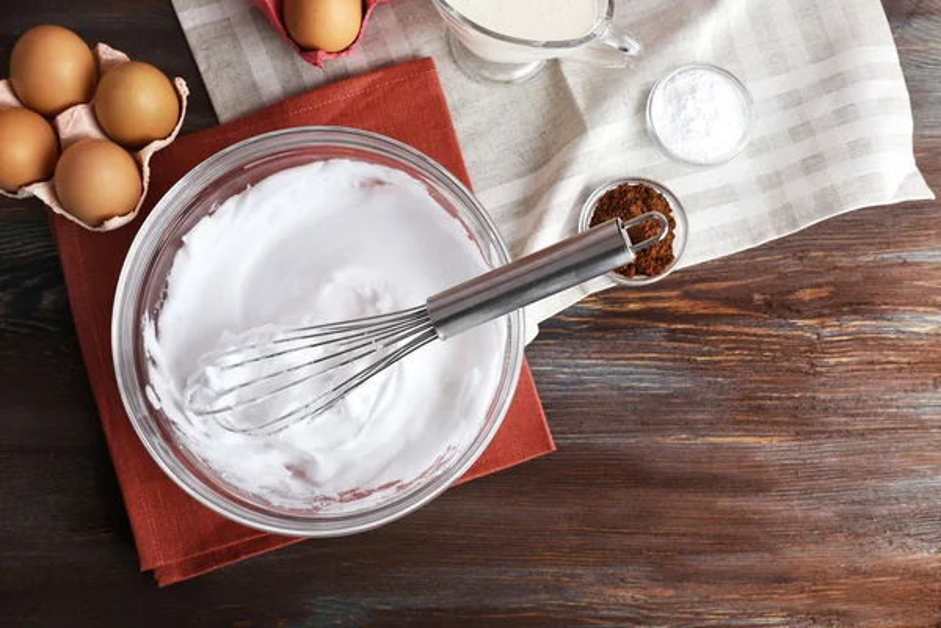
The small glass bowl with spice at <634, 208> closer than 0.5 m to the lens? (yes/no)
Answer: No.
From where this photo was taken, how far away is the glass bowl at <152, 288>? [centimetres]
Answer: Roughly 67.9 cm.
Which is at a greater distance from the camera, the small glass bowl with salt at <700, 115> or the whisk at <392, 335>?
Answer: The small glass bowl with salt is the farther one.
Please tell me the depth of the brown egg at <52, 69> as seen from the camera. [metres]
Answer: That's 0.649 m.
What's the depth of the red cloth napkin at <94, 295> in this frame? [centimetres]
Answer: About 68.5 cm.
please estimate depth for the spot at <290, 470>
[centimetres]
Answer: Roughly 68.1 cm.
